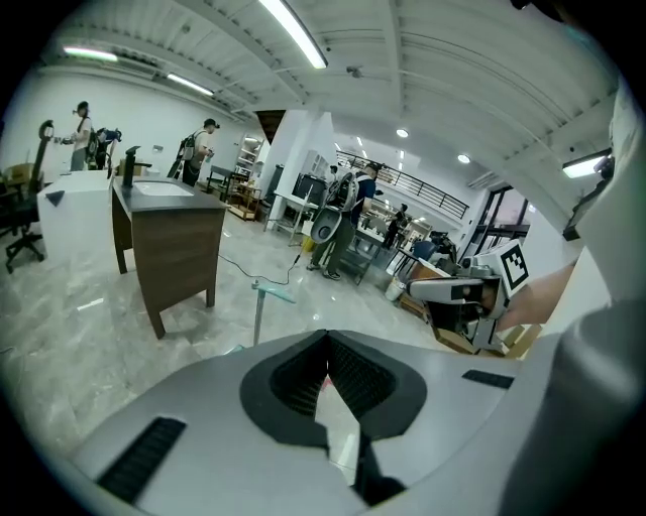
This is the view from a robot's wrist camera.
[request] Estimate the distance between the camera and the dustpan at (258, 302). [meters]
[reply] The depth is 0.4m.
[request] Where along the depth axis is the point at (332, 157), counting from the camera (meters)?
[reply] Depth: 4.9m.
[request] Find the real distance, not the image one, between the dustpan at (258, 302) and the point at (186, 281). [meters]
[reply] The distance is about 0.6m.
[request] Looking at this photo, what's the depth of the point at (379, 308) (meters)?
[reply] Around 1.9m.
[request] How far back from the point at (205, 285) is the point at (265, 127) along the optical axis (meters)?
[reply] The point at (265, 127) sits 2.8m further back.
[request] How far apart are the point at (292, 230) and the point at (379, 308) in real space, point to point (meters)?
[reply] Approximately 1.9m.
